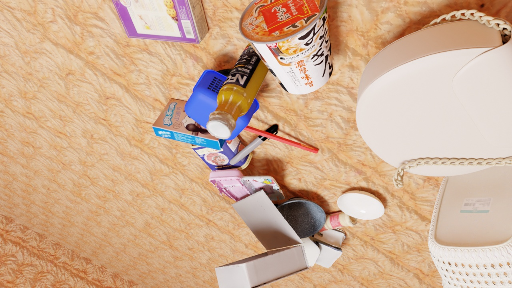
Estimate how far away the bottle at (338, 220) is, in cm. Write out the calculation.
Opposite edges: (321, 229), (357, 222)
True size ~ 9.2 cm
Size in pixels = sqrt((357 - 321)**2 + (229 - 222)**2) = 37 px
Focal length ~ 370 px
Distance from the camera = focal length * true size / size in pixels = 370 * 9.2 / 37 = 92.0 cm
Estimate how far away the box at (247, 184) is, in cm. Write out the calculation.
Opposite edges: (214, 185), (278, 184)
True size ~ 15.5 cm
Size in pixels = sqrt((278 - 214)**2 + (185 - 184)**2) = 64 px
Distance from the camera = focal length * true size / size in pixels = 370 * 15.5 / 64 = 89.6 cm
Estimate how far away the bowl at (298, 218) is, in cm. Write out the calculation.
Opposite edges: (290, 198), (317, 232)
True size ~ 10.8 cm
Size in pixels = sqrt((317 - 290)**2 + (232 - 198)**2) = 43 px
Distance from the camera = focal length * true size / size in pixels = 370 * 10.8 / 43 = 92.9 cm
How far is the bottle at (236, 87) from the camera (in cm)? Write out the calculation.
Opposite edges: (259, 56), (212, 136)
True size ~ 14.4 cm
Size in pixels = sqrt((259 - 212)**2 + (136 - 56)**2) = 93 px
Distance from the camera = focal length * true size / size in pixels = 370 * 14.4 / 93 = 57.3 cm
